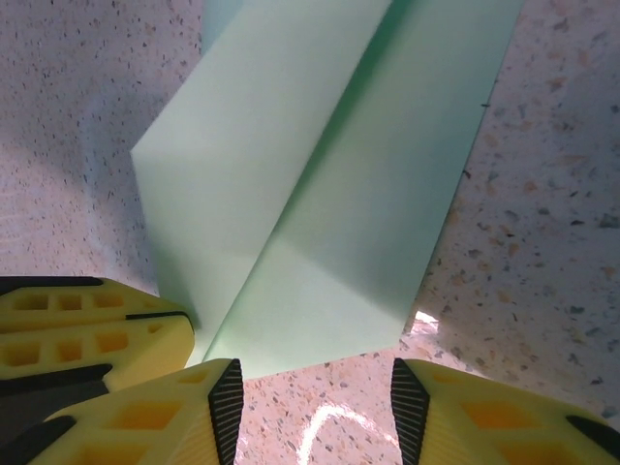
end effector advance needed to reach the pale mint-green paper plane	38 millimeters
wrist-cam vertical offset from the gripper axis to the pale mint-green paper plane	up: 62 millimeters
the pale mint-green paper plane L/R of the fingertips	right
